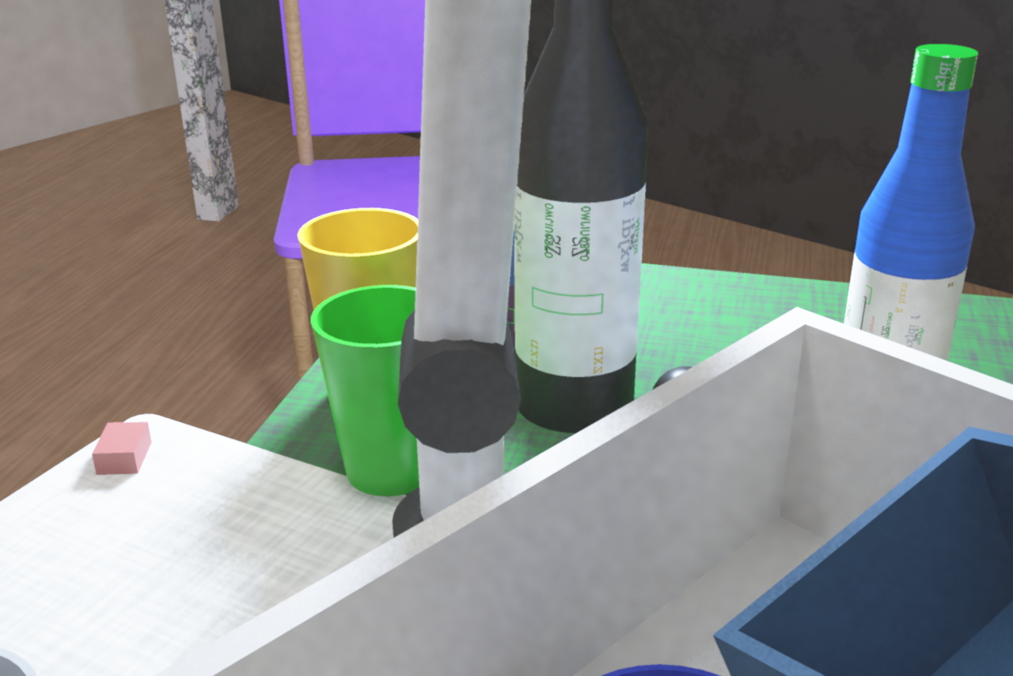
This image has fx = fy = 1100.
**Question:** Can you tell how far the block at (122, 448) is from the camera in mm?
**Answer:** 636

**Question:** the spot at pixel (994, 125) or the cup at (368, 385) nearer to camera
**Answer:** cup at (368, 385)

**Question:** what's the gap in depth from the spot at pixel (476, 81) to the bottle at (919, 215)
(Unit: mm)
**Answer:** 156

